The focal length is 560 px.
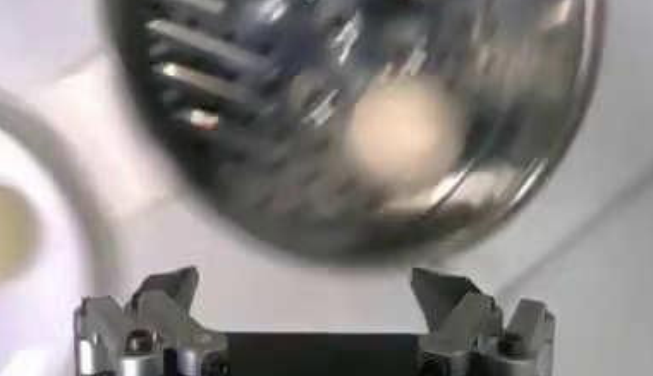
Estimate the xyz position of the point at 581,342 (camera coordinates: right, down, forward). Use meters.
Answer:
(0.266, 0.161, 0.626)

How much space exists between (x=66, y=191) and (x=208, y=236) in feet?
0.411

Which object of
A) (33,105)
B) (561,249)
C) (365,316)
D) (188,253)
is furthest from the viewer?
(561,249)

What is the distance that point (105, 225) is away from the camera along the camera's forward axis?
0.460 metres

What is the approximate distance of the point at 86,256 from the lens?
455mm

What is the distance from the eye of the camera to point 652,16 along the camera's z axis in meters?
0.637

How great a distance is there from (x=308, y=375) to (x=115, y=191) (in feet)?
1.179

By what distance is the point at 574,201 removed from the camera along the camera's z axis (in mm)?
618

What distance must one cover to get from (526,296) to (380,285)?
159 mm

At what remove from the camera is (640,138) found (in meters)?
0.641

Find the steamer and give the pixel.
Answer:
(241, 19)

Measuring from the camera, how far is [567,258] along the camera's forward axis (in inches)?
24.11

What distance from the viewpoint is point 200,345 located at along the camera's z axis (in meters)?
0.148

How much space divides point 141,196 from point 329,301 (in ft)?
0.646

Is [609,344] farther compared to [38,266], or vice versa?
[609,344]

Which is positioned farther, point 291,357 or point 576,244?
point 576,244

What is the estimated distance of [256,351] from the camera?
0.159 meters

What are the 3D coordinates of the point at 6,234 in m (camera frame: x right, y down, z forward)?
(-0.256, 0.037, 0.432)
